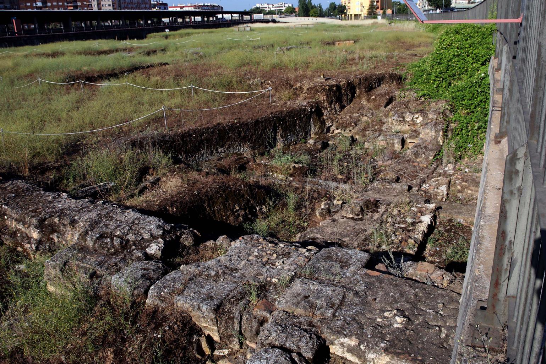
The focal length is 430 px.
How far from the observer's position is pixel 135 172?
24.9ft

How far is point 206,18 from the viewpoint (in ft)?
220

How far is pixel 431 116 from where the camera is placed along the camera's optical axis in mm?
9826

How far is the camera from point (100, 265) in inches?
185

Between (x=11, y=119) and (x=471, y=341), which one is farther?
(x=11, y=119)

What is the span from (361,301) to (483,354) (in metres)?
1.42

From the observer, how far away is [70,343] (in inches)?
151

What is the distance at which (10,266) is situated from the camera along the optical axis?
5549 millimetres

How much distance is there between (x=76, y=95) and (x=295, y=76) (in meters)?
6.73

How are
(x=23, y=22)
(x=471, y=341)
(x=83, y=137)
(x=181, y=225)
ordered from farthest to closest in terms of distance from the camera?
(x=23, y=22)
(x=83, y=137)
(x=181, y=225)
(x=471, y=341)

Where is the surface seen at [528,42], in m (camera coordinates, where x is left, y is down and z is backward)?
(-1.49, -0.82, -2.46)

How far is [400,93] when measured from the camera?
38.1 ft

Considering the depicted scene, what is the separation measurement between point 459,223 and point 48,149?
7806 mm

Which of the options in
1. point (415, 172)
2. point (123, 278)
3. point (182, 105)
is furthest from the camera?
point (182, 105)

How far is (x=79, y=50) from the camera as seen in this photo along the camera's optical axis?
25.3 meters

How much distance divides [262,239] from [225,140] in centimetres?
550

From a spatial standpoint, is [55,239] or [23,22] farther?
[23,22]

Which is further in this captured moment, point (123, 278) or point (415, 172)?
point (415, 172)

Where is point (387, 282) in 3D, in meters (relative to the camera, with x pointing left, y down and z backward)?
(-0.96, 0.83, -3.54)

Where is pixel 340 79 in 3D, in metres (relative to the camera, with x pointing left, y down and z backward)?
(-2.06, -3.13, -13.06)

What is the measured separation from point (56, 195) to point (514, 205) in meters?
6.08

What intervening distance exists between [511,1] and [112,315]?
20.9ft

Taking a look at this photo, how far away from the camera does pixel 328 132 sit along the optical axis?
11.5m
